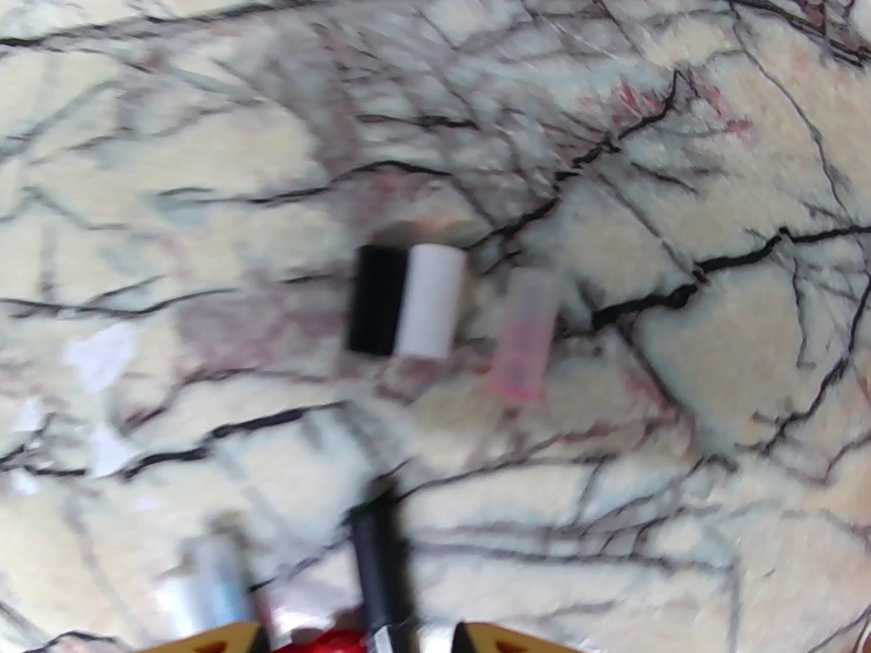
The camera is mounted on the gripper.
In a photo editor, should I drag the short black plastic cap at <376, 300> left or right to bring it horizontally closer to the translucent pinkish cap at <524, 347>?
Right
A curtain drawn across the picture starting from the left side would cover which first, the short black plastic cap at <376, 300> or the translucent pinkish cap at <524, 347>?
The short black plastic cap
